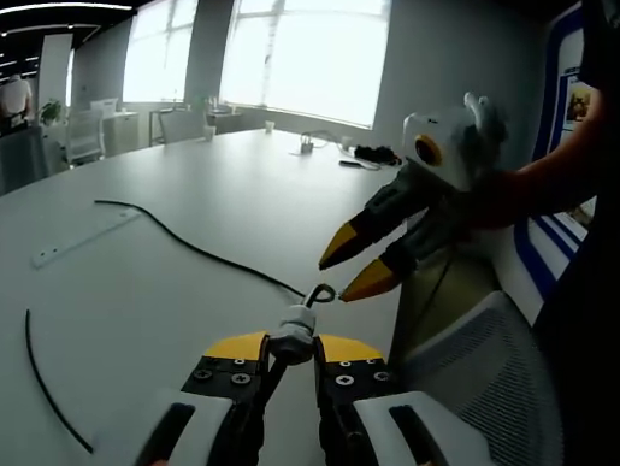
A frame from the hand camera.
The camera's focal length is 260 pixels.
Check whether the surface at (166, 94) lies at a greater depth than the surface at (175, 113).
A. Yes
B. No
A. Yes
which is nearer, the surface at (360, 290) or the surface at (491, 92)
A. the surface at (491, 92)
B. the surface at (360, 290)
B. the surface at (360, 290)
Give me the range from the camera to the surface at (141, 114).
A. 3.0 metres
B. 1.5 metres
A. 3.0 metres
